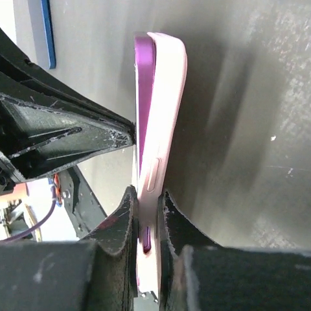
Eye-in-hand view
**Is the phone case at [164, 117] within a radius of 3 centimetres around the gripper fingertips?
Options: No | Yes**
No

